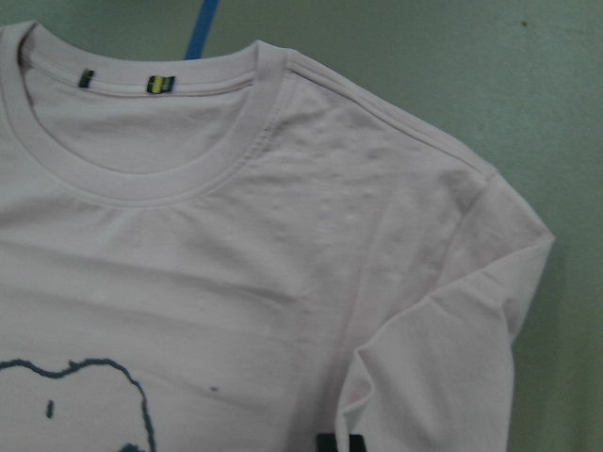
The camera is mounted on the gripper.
the depth at pixel column 162, row 78, in cm? Digits only.
26
Which has the larger depth value, pixel column 122, row 117 or pixel column 539, row 205?
pixel column 122, row 117
More than 40 cm between the camera and pixel column 154, row 396?
nope
is pixel column 558, row 286 closer than 40 cm to the camera
yep
